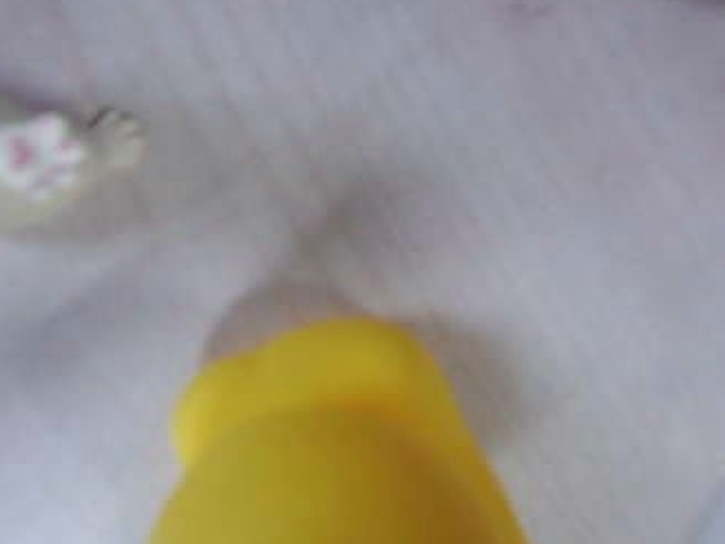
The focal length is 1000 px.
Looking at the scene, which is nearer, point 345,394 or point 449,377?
point 345,394

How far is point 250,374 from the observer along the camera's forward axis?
0.120 metres

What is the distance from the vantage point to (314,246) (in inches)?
5.12

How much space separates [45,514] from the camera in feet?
0.435

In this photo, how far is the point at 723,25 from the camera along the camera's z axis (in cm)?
12.9

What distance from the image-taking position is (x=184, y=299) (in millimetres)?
130

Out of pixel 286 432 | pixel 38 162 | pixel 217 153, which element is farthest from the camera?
pixel 217 153

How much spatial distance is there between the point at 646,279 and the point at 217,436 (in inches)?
2.34

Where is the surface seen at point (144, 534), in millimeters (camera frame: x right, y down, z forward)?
(-29, 35, 134)

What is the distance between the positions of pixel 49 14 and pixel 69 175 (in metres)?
0.056

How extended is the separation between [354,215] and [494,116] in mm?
21

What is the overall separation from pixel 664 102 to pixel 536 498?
0.176 ft

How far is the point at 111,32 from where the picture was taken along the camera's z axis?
0.124 meters

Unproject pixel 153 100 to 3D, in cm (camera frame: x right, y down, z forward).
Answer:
(-2.7, -2.2, 12.6)

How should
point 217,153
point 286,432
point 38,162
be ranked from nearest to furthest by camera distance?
point 38,162 → point 286,432 → point 217,153

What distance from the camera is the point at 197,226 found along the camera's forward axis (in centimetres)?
12.9

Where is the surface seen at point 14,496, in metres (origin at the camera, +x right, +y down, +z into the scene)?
(-0.047, 0.030, 0.132)

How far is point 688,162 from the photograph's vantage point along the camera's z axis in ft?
0.431

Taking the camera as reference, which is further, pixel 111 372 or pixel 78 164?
pixel 111 372

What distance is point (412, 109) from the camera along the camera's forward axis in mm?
128

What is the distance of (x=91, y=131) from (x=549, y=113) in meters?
0.058
